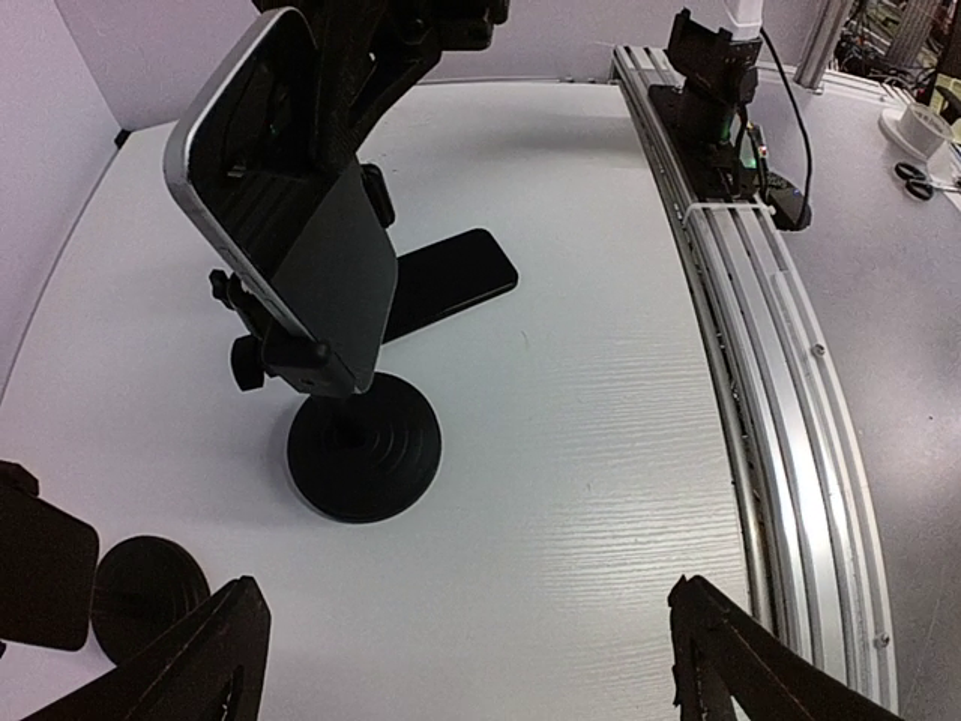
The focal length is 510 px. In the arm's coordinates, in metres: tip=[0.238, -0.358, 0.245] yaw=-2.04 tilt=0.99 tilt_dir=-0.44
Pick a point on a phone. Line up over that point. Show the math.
Phone: pixel (461, 271)
Where the gripper would land: (485, 628)
Offset right in the image ≈ -0.016 m
Offset up in the image ≈ 0.278 m
Image right, in the arm's axes = (cos(yaw), sin(yaw)) = (cos(-2.04), sin(-2.04)) = (-0.452, -0.892)
Image up, in the arm's axes = (-sin(yaw), cos(yaw)) = (0.892, -0.452)
Move = offset right * image right + offset up * image up = -0.016 * (-0.452, -0.892) + 0.278 * (0.892, -0.452) = (0.255, -0.111) m
New position = tip + move = (0.238, -0.358) + (0.255, -0.111) = (0.493, -0.469) m
Distance to move = sqrt(0.255^2 + (-0.111)^2) = 0.278 m
Lined up before moving (within 0.02 m)? 0.278 >= 0.02, so no
